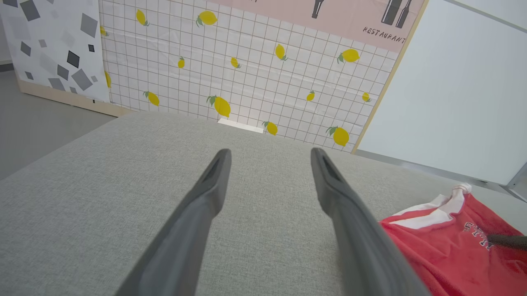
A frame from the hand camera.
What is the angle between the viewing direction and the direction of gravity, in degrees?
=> 59°
